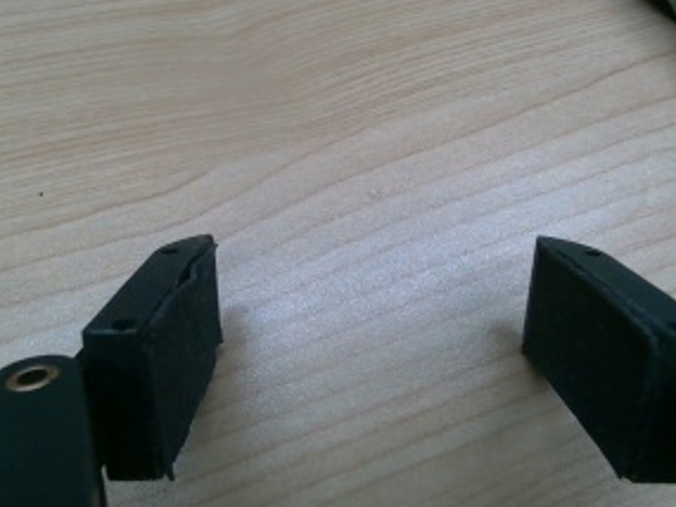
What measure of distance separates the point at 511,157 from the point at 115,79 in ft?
0.361

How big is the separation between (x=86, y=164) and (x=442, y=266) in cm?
9.1

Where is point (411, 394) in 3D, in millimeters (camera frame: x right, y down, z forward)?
(14, 27, 101)

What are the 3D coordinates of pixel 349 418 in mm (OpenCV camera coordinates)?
(2, 31, 99)

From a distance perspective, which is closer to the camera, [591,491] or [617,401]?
[617,401]

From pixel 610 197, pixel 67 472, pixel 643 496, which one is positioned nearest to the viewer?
pixel 67 472

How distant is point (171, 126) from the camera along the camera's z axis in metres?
0.134

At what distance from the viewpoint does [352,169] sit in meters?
0.128

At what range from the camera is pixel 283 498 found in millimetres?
92

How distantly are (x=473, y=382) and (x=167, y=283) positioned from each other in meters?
0.062

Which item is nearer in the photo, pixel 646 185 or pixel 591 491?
pixel 591 491

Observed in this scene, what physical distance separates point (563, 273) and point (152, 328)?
0.061 metres

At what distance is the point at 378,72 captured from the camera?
14.5cm

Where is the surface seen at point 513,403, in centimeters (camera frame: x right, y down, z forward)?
(3.4, 2.9, 10.1)

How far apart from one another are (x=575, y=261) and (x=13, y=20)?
172 millimetres

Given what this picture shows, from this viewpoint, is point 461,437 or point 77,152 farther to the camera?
point 77,152

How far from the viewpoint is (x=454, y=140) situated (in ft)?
0.436

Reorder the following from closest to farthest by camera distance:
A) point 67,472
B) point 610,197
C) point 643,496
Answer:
point 67,472, point 643,496, point 610,197

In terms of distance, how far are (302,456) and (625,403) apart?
0.055 meters

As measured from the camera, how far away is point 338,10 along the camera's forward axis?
15.8 centimetres

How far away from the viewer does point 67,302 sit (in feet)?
0.358

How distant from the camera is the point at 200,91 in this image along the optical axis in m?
0.140

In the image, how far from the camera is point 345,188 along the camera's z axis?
4.93 inches
